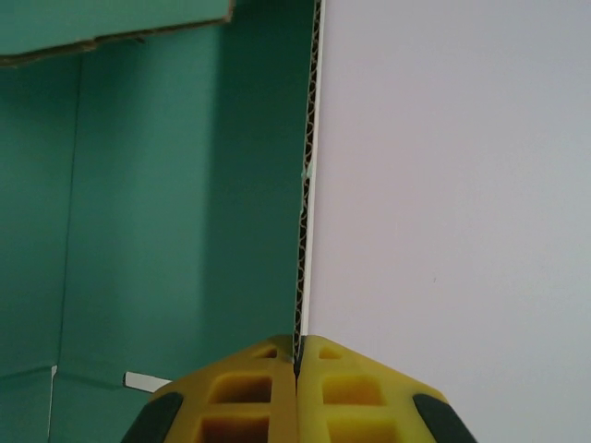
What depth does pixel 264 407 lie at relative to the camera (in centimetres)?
6.0

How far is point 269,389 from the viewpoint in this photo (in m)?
0.072

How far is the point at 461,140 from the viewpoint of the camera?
465 mm

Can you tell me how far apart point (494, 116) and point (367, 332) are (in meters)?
0.333

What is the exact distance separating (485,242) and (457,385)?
7.65 inches

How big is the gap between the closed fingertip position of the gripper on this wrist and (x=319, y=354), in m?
0.014

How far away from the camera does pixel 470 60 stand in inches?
18.10

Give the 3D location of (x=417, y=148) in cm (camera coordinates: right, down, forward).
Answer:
(16.1, -9.8, 48.3)

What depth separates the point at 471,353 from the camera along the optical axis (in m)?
0.467

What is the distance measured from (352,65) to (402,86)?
0.077 metres

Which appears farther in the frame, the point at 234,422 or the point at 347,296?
the point at 347,296

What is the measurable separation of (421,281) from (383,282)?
0.166ft

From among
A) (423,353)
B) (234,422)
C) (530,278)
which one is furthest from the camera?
(423,353)

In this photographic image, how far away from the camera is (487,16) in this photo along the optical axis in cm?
45.5

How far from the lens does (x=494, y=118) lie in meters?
0.453

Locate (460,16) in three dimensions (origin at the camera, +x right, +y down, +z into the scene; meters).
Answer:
(0.211, -0.266, 0.463)

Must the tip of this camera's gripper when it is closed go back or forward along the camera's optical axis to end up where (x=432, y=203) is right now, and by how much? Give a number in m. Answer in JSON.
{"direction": "forward", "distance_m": 0.385}

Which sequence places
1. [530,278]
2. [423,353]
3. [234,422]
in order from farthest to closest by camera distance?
1. [423,353]
2. [530,278]
3. [234,422]

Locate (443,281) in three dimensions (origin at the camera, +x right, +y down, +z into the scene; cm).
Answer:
(19.4, 8.1, 47.7)

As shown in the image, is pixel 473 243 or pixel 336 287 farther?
pixel 336 287

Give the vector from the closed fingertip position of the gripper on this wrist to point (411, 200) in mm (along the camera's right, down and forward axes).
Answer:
(153, -63, 395)

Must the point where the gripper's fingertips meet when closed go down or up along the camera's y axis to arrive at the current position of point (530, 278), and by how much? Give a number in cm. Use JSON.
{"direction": "down", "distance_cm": 3.5}

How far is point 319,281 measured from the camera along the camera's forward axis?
53.5cm

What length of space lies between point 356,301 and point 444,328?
0.397ft

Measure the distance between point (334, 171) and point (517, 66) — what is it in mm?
262

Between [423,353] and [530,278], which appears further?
[423,353]

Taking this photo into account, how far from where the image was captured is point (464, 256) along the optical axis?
1.531 ft
